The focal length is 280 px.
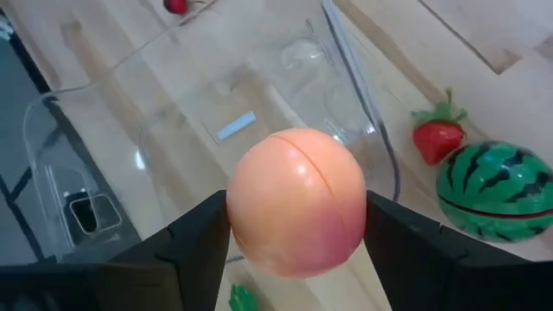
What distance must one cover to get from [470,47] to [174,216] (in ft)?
1.023

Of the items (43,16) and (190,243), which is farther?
(43,16)

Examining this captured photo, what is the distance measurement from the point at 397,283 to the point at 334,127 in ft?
0.574

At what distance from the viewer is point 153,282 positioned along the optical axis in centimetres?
4.7

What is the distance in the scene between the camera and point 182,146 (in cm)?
30.1

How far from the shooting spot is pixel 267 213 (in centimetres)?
8.4

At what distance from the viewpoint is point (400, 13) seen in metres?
0.222

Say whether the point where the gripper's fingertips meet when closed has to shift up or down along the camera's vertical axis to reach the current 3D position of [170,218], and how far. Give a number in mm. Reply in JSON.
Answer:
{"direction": "down", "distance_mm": 52}

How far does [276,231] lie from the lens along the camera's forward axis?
84mm

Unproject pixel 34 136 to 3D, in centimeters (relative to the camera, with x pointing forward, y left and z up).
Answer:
(39.1, 33.8, 2.5)

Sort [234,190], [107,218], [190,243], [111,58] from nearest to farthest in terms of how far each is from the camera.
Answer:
[190,243]
[234,190]
[107,218]
[111,58]

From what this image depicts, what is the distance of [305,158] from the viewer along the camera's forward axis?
87 millimetres

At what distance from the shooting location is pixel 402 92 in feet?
0.732

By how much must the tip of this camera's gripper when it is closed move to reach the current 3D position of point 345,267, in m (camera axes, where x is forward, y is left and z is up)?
(0.135, -0.050, -0.080)

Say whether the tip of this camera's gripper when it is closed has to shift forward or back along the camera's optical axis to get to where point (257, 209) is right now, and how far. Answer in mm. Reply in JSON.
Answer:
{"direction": "back", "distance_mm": 24}

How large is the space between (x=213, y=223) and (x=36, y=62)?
1.514 feet

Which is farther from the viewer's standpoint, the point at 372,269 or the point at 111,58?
the point at 111,58

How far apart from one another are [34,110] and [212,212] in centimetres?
45.1

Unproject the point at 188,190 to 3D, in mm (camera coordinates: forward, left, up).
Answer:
(300, 92, -39)

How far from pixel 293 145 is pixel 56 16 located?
0.442m

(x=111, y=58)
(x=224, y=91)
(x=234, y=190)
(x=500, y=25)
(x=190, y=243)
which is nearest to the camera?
(x=190, y=243)

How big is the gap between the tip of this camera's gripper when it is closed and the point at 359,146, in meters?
0.143

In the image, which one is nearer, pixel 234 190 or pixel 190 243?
pixel 190 243

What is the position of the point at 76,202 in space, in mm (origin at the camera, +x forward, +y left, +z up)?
(303, 216, -53)

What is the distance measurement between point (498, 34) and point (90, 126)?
42.4 centimetres

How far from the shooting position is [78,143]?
0.359 meters

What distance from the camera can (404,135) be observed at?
224 millimetres
